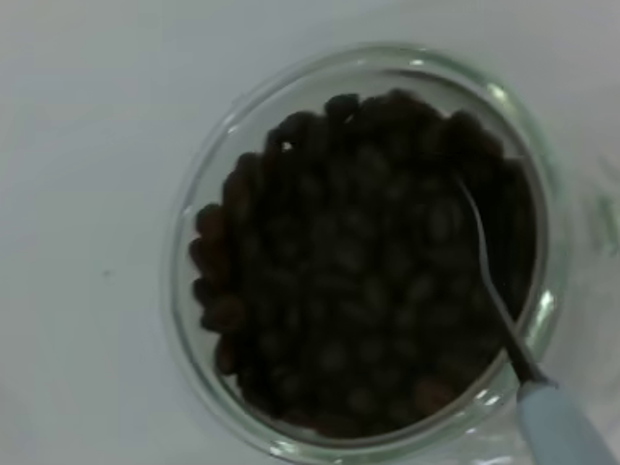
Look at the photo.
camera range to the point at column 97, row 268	33 centimeters
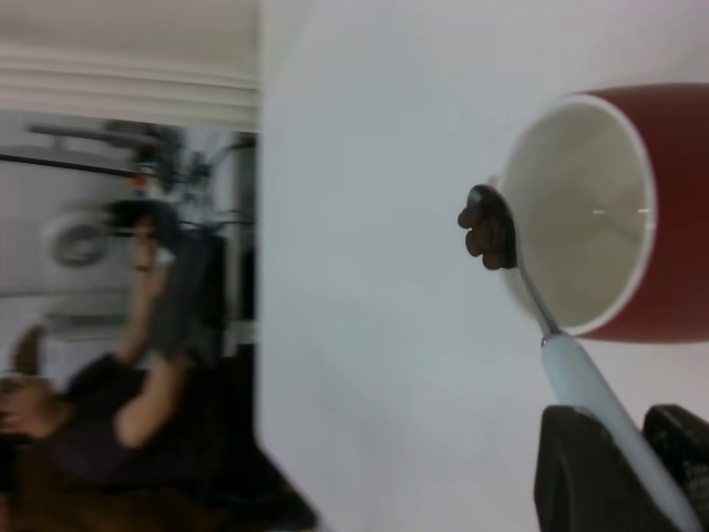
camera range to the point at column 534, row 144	24 centimeters
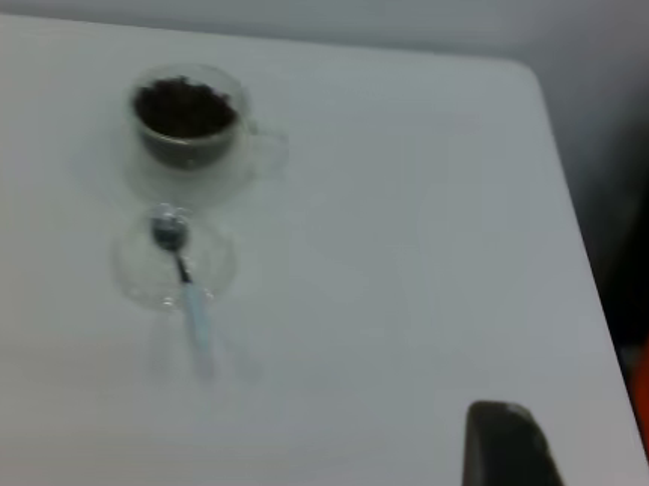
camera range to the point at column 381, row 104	78 centimeters
